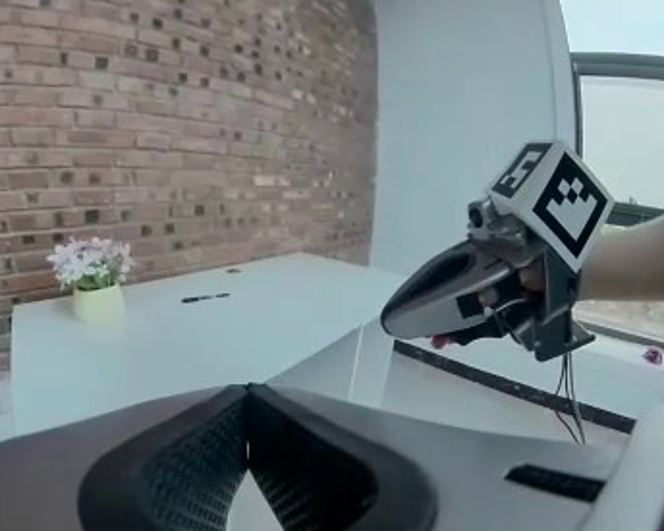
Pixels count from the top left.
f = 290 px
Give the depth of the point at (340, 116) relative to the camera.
approx. 61.7 inches
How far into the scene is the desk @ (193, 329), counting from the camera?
approx. 24.6 inches
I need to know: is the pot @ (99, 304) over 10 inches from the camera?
yes
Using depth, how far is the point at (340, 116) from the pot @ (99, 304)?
approx. 59.8 inches
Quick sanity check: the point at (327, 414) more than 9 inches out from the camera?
no
